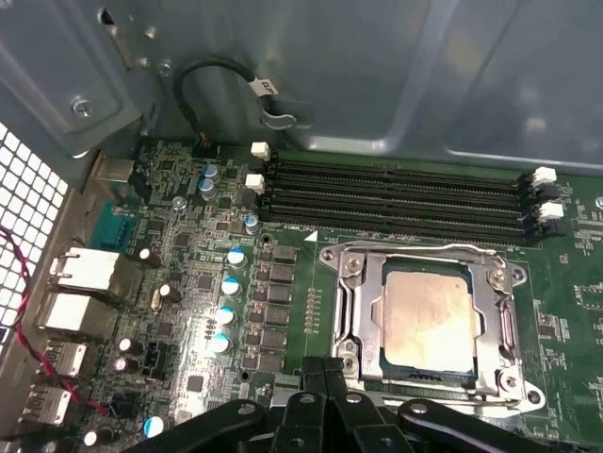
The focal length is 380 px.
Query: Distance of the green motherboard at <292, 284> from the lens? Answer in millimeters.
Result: 182 mm.
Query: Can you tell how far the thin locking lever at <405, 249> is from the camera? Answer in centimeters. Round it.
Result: 19 cm.
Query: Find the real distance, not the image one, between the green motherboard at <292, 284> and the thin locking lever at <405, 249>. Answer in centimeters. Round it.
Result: 6 cm.
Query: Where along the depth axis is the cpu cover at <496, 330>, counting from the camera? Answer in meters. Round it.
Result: 0.17 m.
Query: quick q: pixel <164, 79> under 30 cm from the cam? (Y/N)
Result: Y.
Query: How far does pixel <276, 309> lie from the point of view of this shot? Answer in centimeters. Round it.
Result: 17 cm.
